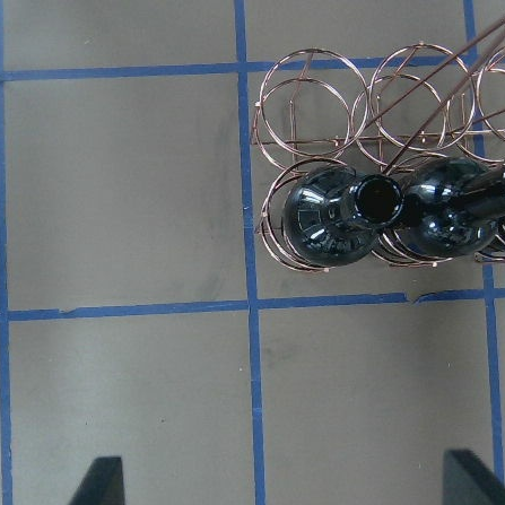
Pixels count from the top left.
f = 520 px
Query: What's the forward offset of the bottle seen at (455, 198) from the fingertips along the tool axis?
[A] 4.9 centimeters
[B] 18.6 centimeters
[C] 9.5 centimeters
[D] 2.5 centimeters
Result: B
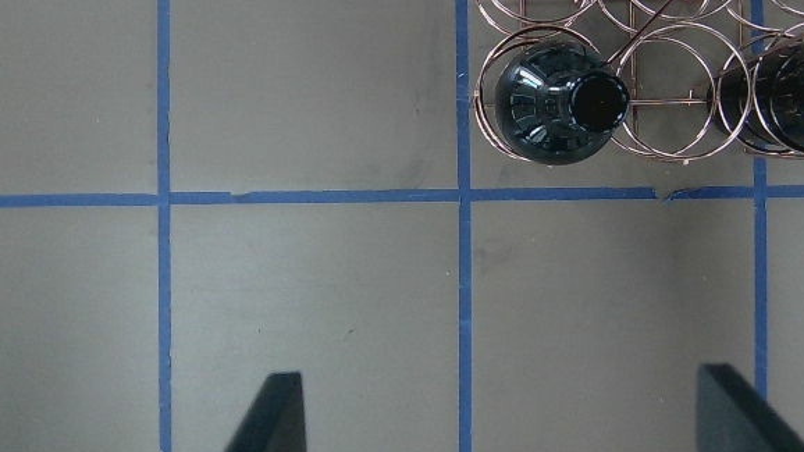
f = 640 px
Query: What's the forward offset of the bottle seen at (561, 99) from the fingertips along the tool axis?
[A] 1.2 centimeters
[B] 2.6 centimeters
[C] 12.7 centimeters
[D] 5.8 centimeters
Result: C
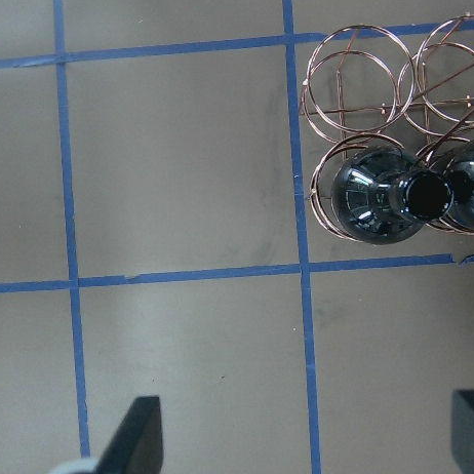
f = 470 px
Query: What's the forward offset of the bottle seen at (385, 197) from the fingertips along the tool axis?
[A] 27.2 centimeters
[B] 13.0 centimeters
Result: B
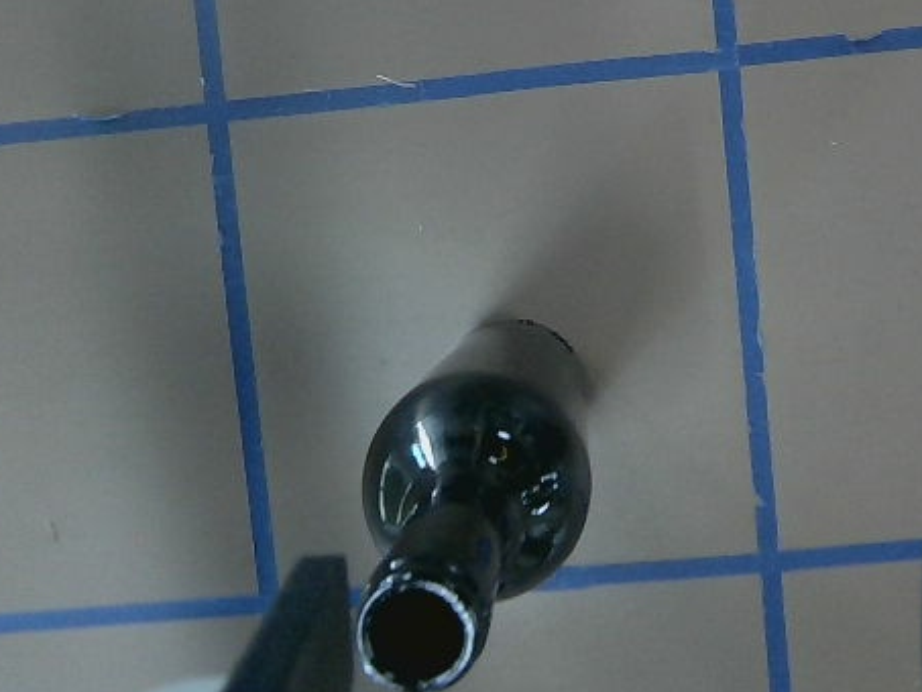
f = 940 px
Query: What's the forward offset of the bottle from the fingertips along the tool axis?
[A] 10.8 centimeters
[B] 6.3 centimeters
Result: A
